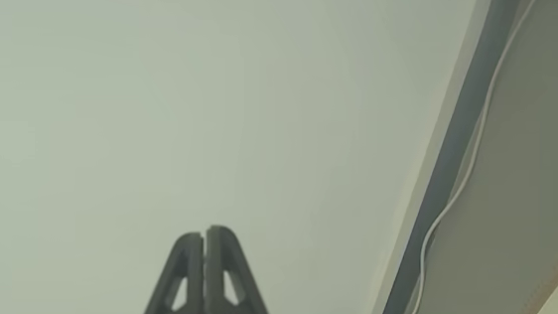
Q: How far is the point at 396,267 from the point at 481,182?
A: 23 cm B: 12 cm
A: A
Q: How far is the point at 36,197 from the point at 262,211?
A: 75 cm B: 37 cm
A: B
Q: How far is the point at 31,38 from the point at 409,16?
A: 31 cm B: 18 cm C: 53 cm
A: C
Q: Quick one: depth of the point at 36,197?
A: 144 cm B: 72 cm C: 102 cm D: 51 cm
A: B
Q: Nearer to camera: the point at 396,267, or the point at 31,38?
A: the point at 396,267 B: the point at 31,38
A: B
